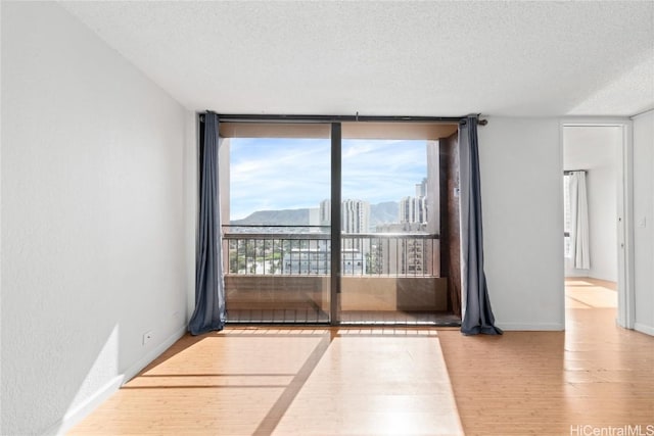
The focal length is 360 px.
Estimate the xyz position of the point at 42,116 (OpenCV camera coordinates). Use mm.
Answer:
(-1490, -530, 1891)

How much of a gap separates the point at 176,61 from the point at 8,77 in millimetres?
1188

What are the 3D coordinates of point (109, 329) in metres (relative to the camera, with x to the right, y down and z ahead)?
(-1.50, 0.77, 2.50)

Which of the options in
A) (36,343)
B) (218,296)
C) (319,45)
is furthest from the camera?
(218,296)

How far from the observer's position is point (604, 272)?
7.04m

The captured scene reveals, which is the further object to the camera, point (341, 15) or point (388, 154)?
point (388, 154)

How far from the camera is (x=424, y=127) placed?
4180 millimetres

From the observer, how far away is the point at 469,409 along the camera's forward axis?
7.68 ft

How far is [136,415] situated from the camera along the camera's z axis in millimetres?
2281

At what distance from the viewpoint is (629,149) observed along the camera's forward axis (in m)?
4.10

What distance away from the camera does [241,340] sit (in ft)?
12.0

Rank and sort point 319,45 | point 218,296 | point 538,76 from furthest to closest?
point 218,296 → point 538,76 → point 319,45

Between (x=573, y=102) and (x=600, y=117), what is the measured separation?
86 cm

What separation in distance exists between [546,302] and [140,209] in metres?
4.28

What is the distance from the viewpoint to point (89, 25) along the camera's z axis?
2.22 metres

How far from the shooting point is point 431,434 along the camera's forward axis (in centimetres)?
207

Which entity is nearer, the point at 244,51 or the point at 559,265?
the point at 244,51

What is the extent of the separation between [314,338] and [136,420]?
1.82 m

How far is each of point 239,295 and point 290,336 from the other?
85 centimetres

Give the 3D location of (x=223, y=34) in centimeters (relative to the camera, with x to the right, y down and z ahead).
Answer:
(-66, -117, 229)

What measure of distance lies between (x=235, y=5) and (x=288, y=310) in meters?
3.17

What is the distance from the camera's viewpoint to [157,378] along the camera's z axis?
110 inches

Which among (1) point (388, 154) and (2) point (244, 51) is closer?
(2) point (244, 51)
